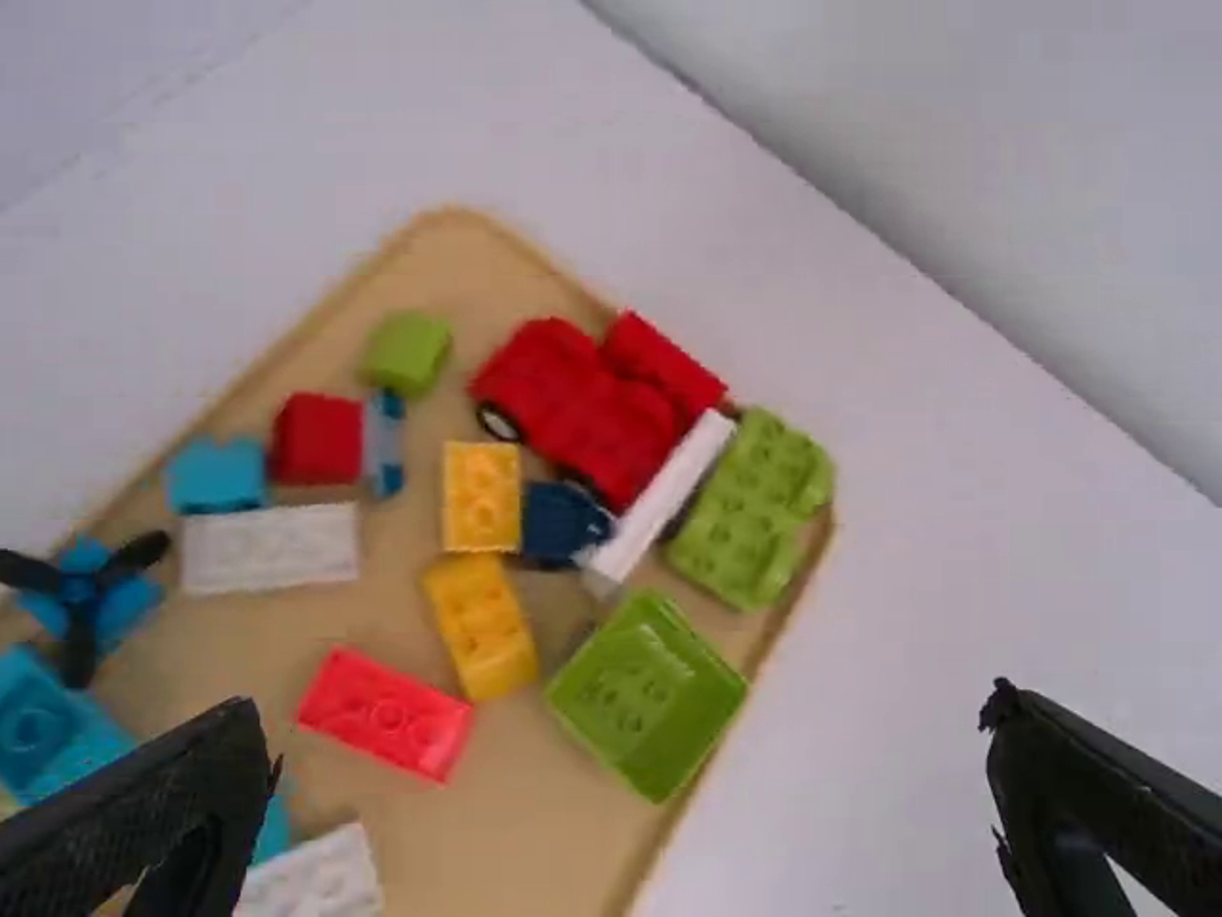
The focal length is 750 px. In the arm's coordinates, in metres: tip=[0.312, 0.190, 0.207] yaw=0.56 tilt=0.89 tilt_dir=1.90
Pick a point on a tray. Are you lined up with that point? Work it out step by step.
Tray: at (543, 833)
Where the gripper would land if it went straight down: (475, 769)
Error right in the picture ≈ 0.030 m
Error up in the picture ≈ -0.026 m
Picture right, in the arm's axes = (cos(yaw), sin(yaw)) = (cos(0.56), sin(0.56)) = (0.847, 0.531)
Picture up, in the arm's axes = (-sin(yaw), cos(yaw)) = (-0.531, 0.847)
Move = error right × picture right + error up × picture up = 0.030 × (0.847, 0.531) + (-0.026) × (-0.531, 0.847) = (0.039, -0.006) m
Goal = tip + move = (0.312, 0.190) + (0.039, -0.006) = (0.351, 0.184) m
Distance to move = √(0.039² + (-0.006)²) = 0.039 m
Lined up (within 0.02 m)? 0.039 ≥ 0.02, so no
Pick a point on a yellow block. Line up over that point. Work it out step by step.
Yellow block: at (482, 625)
Where the gripper would land if it went straight down: (475, 769)
Error right in the picture ≈ -0.003 m
Error up in the picture ≈ 0.055 m
Picture right, in the arm's axes = (cos(yaw), sin(yaw)) = (cos(0.56), sin(0.56)) = (0.847, 0.531)
Picture up, in the arm's axes = (-sin(yaw), cos(yaw)) = (-0.531, 0.847)
Move = error right × picture right + error up × picture up = -0.003 × (0.847, 0.531) + 0.055 × (-0.531, 0.847) = (-0.032, 0.045) m
Goal = tip + move = (0.312, 0.190) + (-0.032, 0.045) = (0.280, 0.235) m
Distance to move = √((-0.032)² + 0.045²) = 0.055 m
Lined up before moving (within 0.02 m)? 0.055 ≥ 0.02, so no
